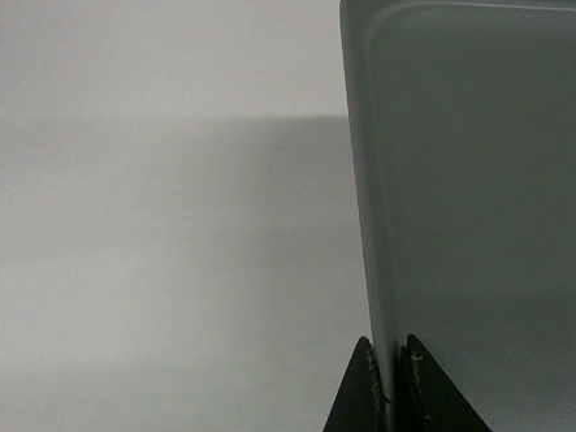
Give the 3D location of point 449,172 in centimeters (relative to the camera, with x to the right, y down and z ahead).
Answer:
(3.9, -1.1, 12.6)

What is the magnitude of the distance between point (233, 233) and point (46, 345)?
0.072 m

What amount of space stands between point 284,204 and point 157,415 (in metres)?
0.087

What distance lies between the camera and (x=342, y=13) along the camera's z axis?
0.135 meters

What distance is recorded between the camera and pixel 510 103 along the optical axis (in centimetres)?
13.9

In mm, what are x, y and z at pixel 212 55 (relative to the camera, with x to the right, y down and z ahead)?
(-34, -73, 246)

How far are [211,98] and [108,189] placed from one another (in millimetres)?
59

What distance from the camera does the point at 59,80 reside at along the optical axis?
0.239 meters

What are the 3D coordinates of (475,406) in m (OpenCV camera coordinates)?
(0.036, 0.037, 0.096)

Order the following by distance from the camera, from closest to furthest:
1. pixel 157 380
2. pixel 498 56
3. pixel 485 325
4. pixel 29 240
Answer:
pixel 485 325, pixel 498 56, pixel 157 380, pixel 29 240

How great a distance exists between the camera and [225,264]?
192 millimetres

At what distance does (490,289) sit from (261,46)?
178 mm

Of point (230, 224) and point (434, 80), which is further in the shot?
point (230, 224)

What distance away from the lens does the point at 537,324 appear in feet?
0.344

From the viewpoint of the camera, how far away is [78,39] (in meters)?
0.253

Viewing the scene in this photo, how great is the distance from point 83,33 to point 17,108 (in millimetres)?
51

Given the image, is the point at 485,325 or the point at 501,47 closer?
the point at 485,325

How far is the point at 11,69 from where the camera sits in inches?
9.52

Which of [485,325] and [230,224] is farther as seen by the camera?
[230,224]

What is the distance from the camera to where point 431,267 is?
0.112 meters

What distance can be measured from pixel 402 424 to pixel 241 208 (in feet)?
0.428

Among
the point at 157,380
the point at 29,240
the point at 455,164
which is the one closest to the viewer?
the point at 455,164

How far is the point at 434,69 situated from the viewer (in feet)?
0.478
